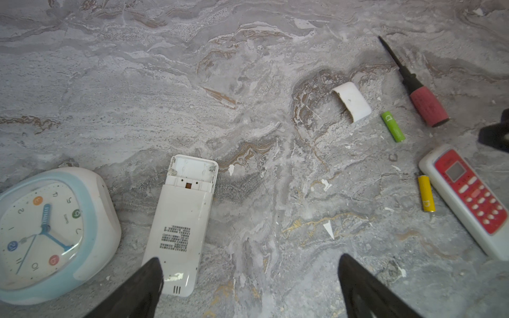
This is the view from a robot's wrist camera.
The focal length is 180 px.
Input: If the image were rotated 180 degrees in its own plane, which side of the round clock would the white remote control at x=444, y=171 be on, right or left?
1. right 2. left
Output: 2
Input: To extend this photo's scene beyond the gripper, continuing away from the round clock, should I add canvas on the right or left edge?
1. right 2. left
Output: 1
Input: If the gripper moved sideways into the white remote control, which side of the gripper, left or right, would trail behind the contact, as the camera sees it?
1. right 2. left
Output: 2
